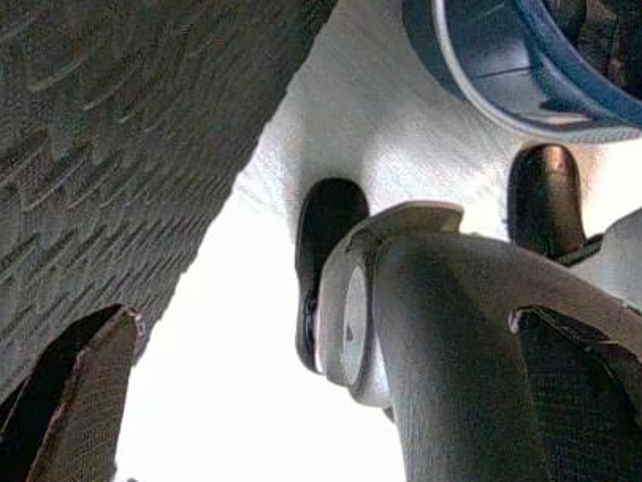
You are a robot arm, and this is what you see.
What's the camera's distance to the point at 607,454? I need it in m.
About 0.088 m.
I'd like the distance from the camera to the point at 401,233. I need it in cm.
It's 30.6 cm away.
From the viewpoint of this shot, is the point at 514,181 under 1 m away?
yep
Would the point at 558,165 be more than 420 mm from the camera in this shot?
yep
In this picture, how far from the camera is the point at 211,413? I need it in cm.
Around 67.1 cm.
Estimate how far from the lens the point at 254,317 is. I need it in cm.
It's about 65.3 cm away.
